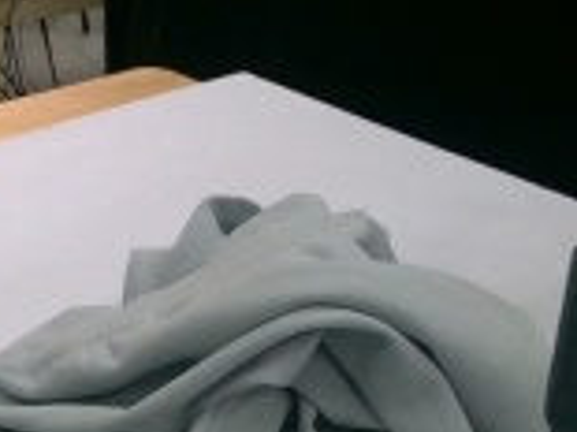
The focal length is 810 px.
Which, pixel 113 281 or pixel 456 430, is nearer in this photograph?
pixel 456 430

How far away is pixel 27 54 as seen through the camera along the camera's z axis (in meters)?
2.17

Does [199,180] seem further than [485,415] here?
Yes

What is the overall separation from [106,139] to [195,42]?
753 mm

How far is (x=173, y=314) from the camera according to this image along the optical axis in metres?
0.23

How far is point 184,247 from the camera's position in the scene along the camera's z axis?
0.913 ft

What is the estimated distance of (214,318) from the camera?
216 millimetres

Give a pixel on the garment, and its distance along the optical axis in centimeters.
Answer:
(258, 389), 21.4 centimeters

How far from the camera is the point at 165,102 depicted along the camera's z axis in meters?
0.59

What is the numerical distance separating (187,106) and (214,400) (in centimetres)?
40.0

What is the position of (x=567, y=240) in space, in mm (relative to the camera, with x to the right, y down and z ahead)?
(147, 14, 487)

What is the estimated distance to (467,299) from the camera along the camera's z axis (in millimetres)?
223

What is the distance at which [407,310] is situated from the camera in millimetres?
214

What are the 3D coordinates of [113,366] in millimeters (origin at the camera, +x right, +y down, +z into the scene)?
(-49, 43, 223)

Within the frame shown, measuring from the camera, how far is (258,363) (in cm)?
21.2

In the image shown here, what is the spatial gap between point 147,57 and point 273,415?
1162mm

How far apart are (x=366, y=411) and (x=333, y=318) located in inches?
1.24

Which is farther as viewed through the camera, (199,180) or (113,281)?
(199,180)
